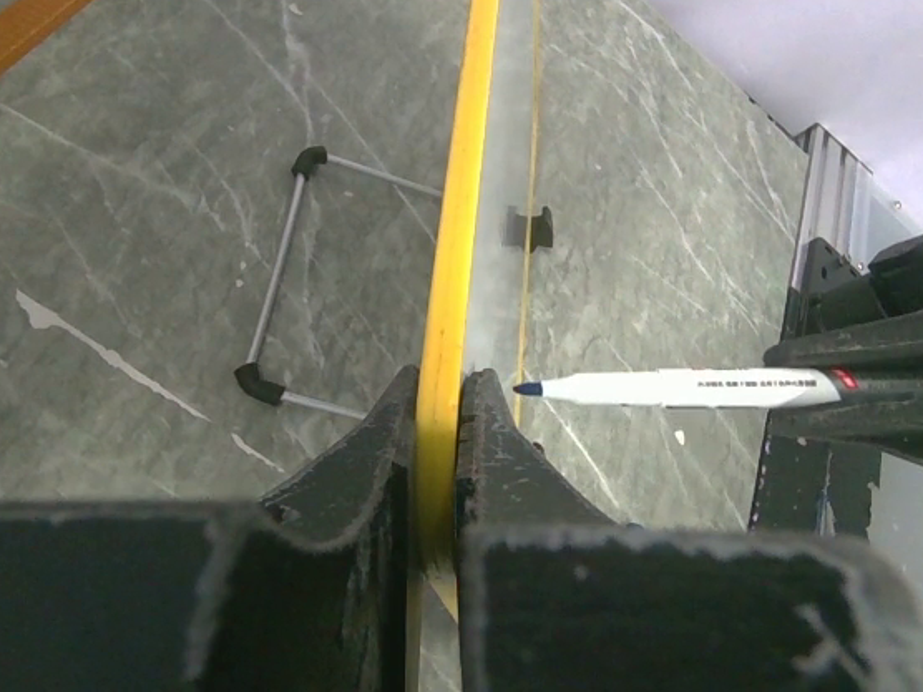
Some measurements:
Check whether the end effector's approach axis comes within 1 inch of the marker. Format: JSON
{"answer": false}
